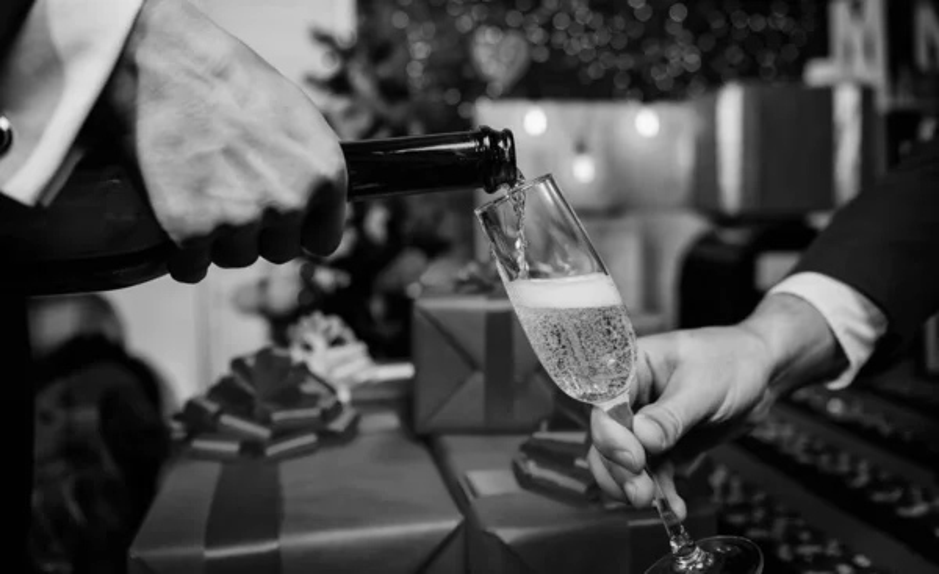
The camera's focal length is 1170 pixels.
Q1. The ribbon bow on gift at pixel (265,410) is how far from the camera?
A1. Approx. 41 inches

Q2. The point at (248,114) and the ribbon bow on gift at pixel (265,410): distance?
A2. Approx. 18 inches

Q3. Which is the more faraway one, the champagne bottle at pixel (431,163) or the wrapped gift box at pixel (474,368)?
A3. The wrapped gift box

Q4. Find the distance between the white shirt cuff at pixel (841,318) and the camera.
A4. Approx. 37 inches

